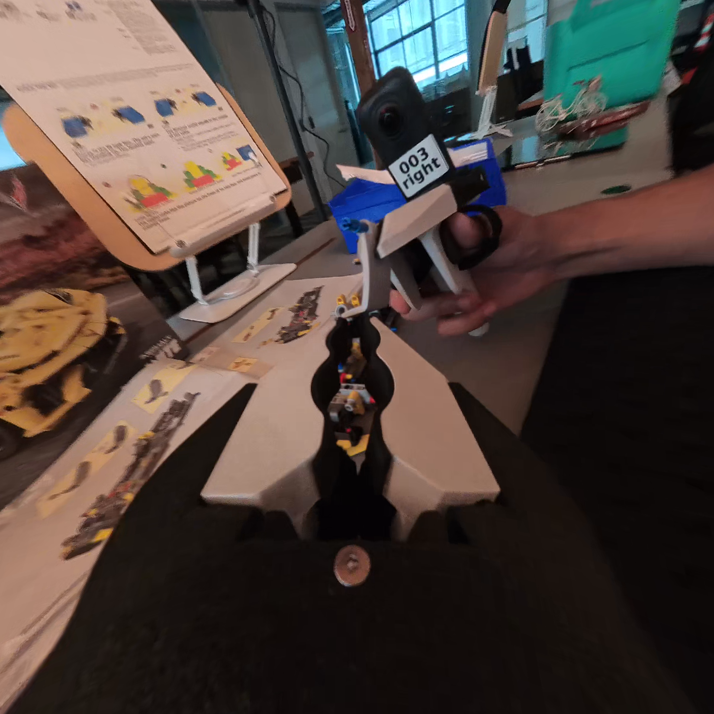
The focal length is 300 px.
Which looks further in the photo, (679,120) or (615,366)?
(679,120)

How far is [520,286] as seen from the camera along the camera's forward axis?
10.28 inches

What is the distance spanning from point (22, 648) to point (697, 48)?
5703 mm

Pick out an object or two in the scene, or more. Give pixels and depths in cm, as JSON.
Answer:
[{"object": "curved grey lego panel", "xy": [370, 270], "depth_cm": 13.7}]

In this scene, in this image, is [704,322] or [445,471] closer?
[445,471]

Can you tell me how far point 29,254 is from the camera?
0.313 m

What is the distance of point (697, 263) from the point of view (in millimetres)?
249

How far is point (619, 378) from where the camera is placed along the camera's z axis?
0.192 metres

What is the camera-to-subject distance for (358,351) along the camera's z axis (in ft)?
0.996

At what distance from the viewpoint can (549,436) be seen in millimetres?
177

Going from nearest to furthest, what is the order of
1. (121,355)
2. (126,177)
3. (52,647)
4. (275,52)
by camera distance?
(52,647) → (121,355) → (126,177) → (275,52)

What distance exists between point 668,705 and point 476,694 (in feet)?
0.087

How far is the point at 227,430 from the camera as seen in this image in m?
0.079

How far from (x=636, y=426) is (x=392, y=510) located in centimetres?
14.7

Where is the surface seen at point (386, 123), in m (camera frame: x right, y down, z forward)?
(0.022, -0.173, 0.221)

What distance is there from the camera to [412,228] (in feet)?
0.458

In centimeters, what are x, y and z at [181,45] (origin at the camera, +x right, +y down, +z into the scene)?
(-29.4, -52.3, 50.3)

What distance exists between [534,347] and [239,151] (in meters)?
0.579
